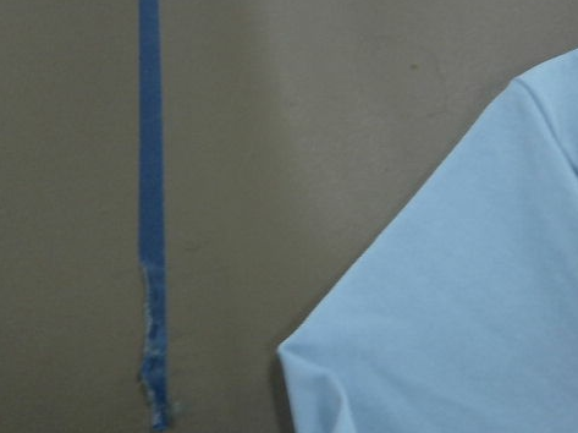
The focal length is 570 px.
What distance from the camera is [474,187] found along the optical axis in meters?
0.234

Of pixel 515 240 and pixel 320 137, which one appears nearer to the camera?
pixel 515 240

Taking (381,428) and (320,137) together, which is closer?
(381,428)

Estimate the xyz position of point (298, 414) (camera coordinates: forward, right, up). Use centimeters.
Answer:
(19.1, 0.3, -6.6)

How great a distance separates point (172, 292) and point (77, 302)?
0.116 feet

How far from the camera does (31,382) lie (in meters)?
0.199

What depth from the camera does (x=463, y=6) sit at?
28.2 cm

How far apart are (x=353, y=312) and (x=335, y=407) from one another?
3.5 cm

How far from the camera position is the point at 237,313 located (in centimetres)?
21.0

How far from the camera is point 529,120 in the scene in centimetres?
24.9

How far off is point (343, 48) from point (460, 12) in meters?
0.064

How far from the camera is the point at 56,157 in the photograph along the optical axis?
9.49 inches

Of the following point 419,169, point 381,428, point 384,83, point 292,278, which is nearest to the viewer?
point 381,428

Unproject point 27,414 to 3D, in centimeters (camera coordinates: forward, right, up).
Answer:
(19.5, -8.9, -6.7)

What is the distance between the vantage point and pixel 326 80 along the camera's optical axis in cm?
26.0

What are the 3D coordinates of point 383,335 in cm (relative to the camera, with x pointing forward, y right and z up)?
(20.6, 3.4, -4.3)

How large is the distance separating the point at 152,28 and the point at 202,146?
0.074 metres

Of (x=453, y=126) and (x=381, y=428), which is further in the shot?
(x=453, y=126)

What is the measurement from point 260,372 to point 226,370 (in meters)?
0.012

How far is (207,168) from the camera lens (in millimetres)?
238

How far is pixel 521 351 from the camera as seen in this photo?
0.204 metres

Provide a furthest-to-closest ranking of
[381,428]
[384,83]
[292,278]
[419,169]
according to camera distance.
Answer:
1. [384,83]
2. [419,169]
3. [292,278]
4. [381,428]

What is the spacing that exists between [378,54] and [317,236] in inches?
3.94
